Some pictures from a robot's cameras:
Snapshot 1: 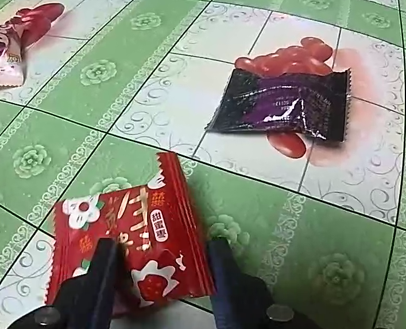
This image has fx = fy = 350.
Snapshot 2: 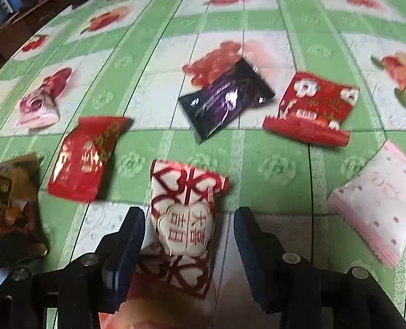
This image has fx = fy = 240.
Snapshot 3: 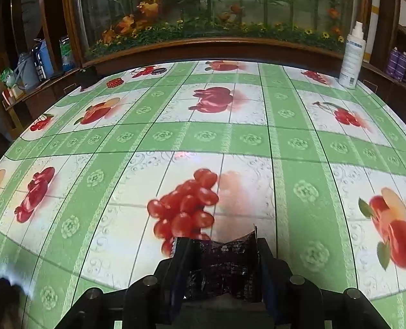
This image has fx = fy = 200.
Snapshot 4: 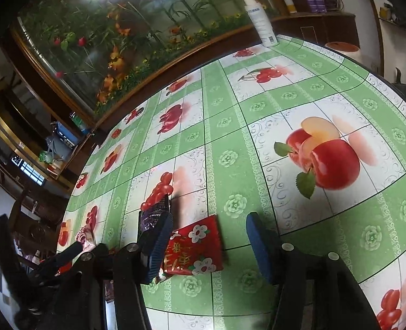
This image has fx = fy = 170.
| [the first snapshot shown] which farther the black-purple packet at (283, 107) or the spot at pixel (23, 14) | the spot at pixel (23, 14) |
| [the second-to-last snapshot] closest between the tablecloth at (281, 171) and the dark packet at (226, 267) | the dark packet |
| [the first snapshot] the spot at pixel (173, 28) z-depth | 0.22m |
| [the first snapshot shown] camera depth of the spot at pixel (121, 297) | 0.11m |
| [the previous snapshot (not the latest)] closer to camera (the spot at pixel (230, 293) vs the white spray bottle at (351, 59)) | the spot at pixel (230, 293) |
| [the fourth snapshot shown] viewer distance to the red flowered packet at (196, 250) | 0.12m |
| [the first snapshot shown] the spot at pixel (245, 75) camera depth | 0.18m |
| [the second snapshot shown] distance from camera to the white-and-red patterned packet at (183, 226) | 0.11m |
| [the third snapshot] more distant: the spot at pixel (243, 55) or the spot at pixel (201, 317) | the spot at pixel (243, 55) |
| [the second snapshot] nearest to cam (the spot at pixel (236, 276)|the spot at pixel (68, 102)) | the spot at pixel (236, 276) |
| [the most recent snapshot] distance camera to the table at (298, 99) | 0.18m |
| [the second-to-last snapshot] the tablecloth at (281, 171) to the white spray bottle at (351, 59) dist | 0.38m |
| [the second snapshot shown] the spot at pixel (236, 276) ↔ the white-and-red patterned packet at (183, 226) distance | 0.04m |
